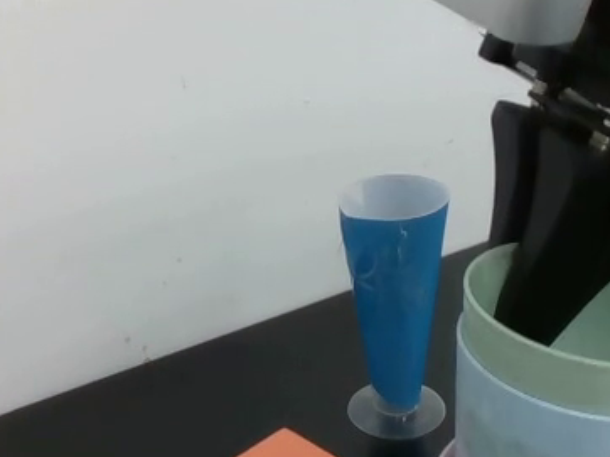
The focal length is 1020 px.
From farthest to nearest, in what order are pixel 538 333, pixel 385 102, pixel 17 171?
pixel 385 102
pixel 17 171
pixel 538 333

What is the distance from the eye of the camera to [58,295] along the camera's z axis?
589 millimetres

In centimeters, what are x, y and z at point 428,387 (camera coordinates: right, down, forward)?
(7.1, 9.1, 58.5)

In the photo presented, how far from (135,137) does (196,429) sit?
0.168 meters

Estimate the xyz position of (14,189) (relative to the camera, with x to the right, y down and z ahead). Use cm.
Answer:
(-15.7, -2.1, 55.2)

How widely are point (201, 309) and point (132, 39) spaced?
0.588 ft

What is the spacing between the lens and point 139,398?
59.1cm

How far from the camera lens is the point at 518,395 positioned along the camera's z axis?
0.268 metres

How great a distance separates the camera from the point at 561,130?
272 mm

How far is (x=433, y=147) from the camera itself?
716mm

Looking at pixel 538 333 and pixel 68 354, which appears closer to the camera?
pixel 538 333

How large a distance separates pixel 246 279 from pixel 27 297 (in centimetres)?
14.6

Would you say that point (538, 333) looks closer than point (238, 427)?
Yes

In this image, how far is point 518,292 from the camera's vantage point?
28.6 centimetres

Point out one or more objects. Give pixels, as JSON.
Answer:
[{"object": "tall blue cone glass", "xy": [395, 289]}]

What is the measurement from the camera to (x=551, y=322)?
11.31 inches

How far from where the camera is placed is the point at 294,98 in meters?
0.636

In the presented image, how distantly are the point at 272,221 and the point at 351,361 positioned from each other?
0.106m
